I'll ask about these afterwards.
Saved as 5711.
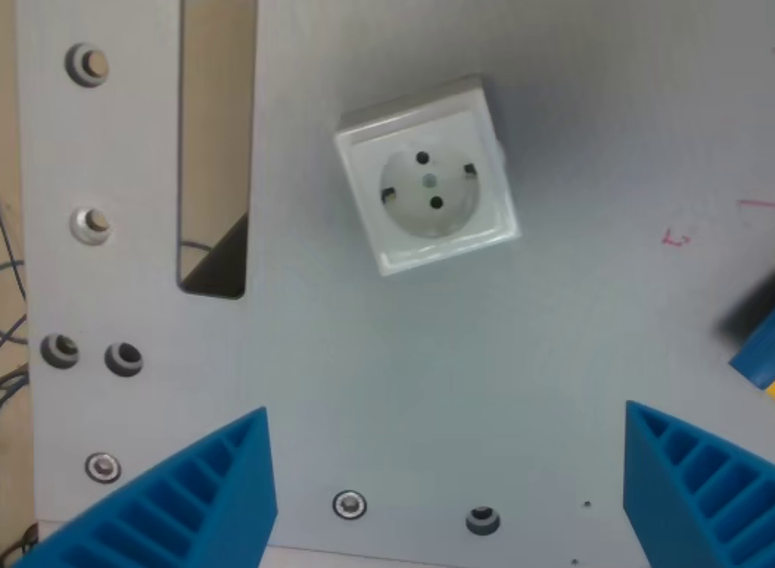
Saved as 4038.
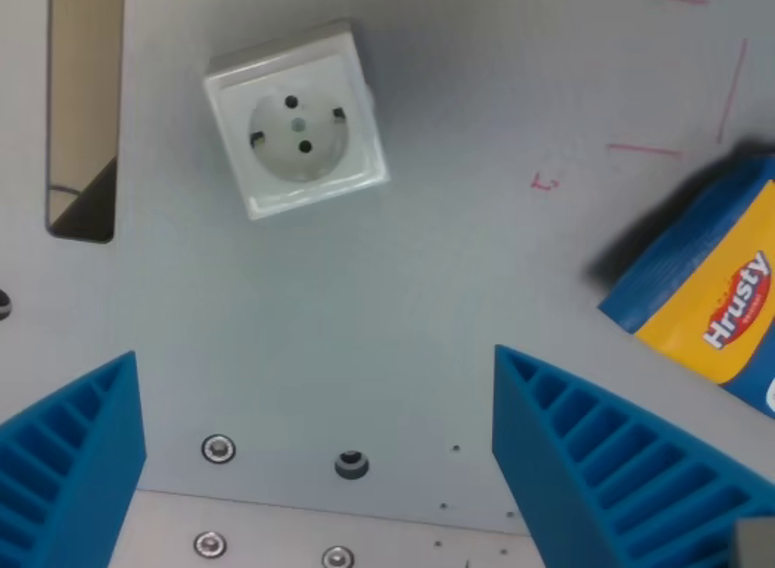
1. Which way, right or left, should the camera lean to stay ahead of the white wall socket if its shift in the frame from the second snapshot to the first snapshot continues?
Right.
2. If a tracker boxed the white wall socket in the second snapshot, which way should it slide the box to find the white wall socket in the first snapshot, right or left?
Right.
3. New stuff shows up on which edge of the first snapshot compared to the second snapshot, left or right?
Left.
